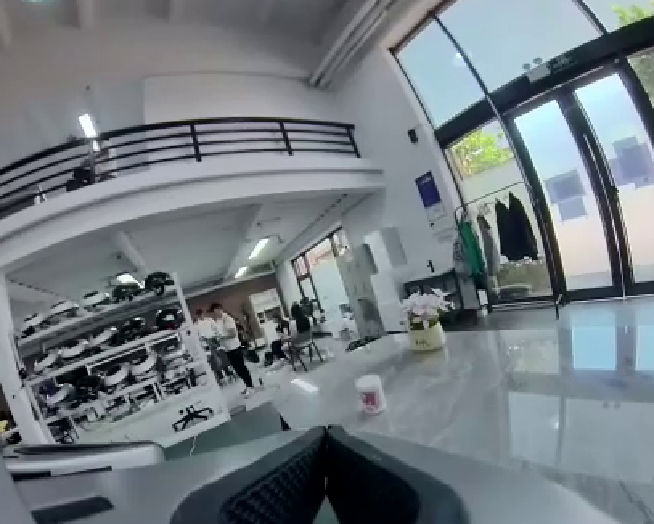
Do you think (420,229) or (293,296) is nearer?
(420,229)

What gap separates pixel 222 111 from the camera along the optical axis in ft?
10.29

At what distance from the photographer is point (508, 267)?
2.82 m

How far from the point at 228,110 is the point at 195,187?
4.998 ft

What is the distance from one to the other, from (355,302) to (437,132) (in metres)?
3.06

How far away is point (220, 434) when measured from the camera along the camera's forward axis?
185.7cm

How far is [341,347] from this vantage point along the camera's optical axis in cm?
460.0

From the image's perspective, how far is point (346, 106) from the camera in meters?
4.24

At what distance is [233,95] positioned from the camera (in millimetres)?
3287

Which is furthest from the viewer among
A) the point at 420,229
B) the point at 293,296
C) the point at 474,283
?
the point at 293,296

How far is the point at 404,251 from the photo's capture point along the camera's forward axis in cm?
384.1

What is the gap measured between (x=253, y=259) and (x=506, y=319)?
16.022 ft

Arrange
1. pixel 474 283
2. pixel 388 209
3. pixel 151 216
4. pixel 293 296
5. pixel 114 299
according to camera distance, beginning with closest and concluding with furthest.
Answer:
pixel 114 299 < pixel 151 216 < pixel 474 283 < pixel 388 209 < pixel 293 296

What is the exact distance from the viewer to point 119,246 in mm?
2698

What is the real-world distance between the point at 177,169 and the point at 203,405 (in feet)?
10.89

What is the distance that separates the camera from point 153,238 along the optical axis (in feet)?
10.55

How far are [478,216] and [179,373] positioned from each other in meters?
3.80

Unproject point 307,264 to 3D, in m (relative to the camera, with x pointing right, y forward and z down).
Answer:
(-0.494, 6.254, 0.056)

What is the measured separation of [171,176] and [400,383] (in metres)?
2.84

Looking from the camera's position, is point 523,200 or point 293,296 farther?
point 293,296

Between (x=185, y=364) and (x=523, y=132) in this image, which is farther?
(x=523, y=132)

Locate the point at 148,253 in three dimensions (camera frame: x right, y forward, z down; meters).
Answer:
(-2.931, 3.554, -0.251)

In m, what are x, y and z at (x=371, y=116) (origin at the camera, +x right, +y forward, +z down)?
(0.720, 3.829, -2.419)
